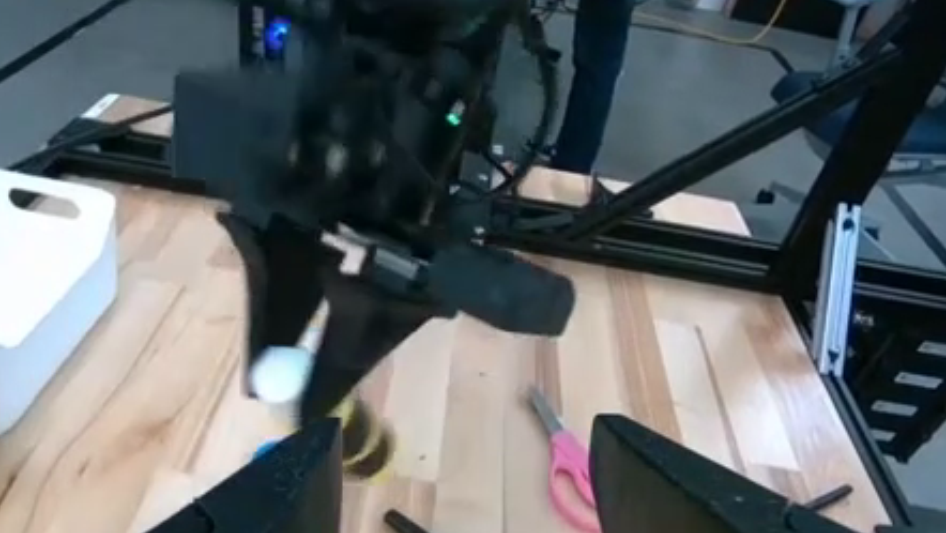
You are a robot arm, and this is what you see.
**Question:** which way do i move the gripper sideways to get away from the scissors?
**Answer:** Left.

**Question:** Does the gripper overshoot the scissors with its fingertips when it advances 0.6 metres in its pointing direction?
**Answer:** Yes.

